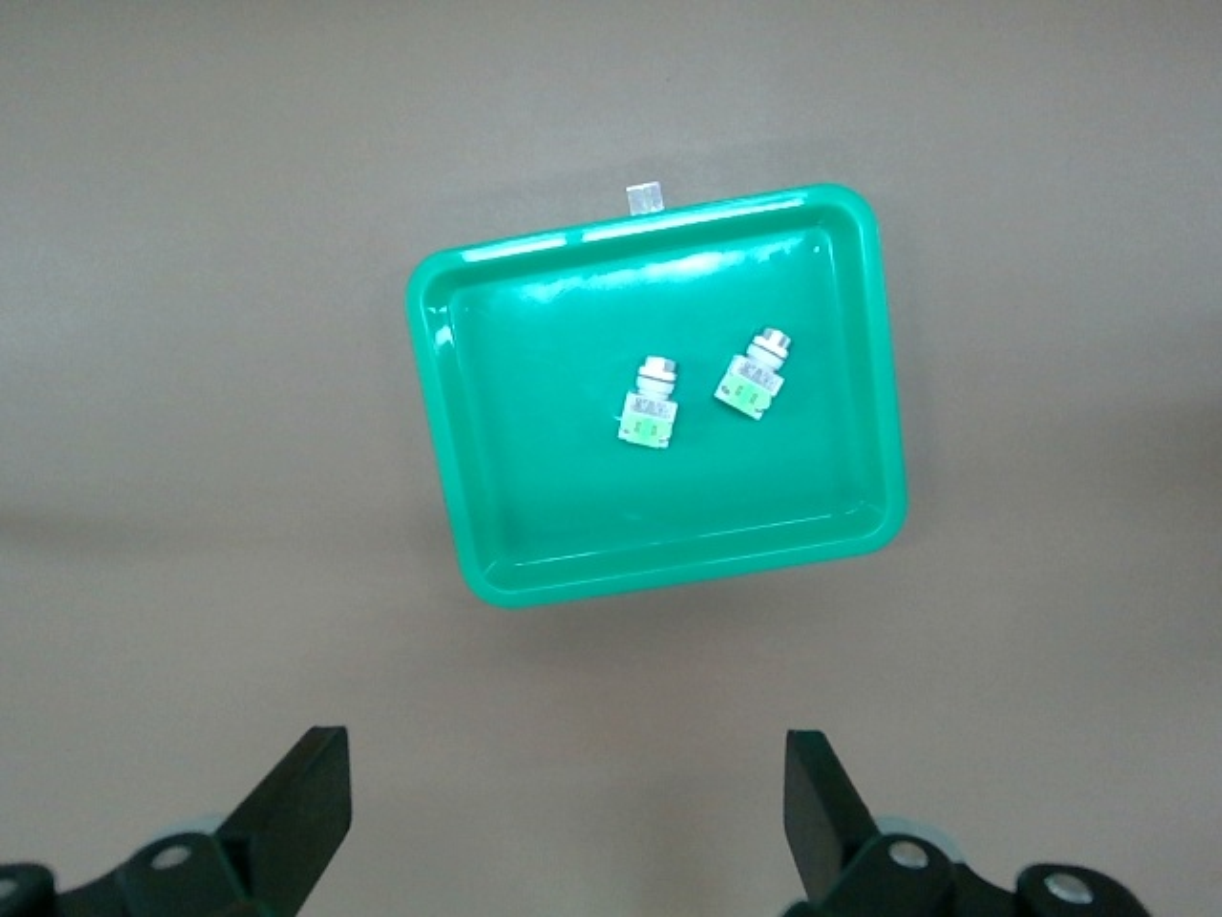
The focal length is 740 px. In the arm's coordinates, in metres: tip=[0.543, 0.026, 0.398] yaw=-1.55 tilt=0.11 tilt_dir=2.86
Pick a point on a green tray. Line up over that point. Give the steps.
Green tray: pixel (537, 329)
Spot straight below the gripper: (620, 447)
Offset right in the image ≈ -0.060 m
Offset up in the image ≈ 0.089 m
Image right, in the arm's axes = (cos(yaw), sin(yaw)) = (cos(-1.55), sin(-1.55)) = (0.021, -1.000)
Image up, in the arm's axes = (-sin(yaw), cos(yaw)) = (1.000, 0.021)
Move = offset right * image right + offset up * image up = -0.060 * (0.021, -1.000) + 0.089 * (1.000, 0.021) = (0.088, 0.062) m
Goal = tip + move = (0.543, 0.026) + (0.088, 0.062) = (0.631, 0.088) m
Distance to move = sqrt(0.088^2 + 0.062^2) = 0.108 m
Lined up before the move (within 0.02 m)? 0.108 >= 0.02, so no
